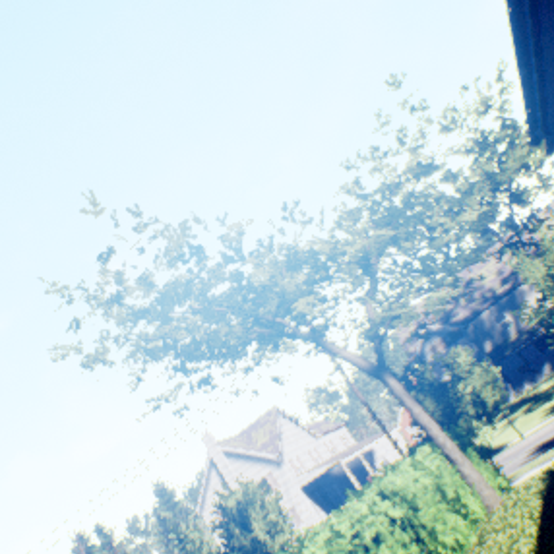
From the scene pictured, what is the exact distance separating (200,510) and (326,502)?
1212 cm

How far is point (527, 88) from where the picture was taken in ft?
42.4

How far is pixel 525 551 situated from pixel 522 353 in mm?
43626

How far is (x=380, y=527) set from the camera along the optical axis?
42.8 feet

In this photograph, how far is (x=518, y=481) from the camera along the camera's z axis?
2586 centimetres

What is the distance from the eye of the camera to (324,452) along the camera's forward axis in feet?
219

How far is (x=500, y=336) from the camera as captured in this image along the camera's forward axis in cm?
5476

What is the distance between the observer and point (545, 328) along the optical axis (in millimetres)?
27615

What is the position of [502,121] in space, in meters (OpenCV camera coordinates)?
(13.44, -9.64, 40.13)

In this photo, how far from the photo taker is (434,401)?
28229 millimetres

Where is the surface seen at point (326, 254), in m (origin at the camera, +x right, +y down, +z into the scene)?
(1.58, -0.83, 22.75)

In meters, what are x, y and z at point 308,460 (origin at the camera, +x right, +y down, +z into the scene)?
(2.59, 17.96, 62.44)

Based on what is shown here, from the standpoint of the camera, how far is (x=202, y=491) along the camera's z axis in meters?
59.9

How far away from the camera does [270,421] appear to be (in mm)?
62113

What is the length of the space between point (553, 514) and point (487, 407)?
2449cm
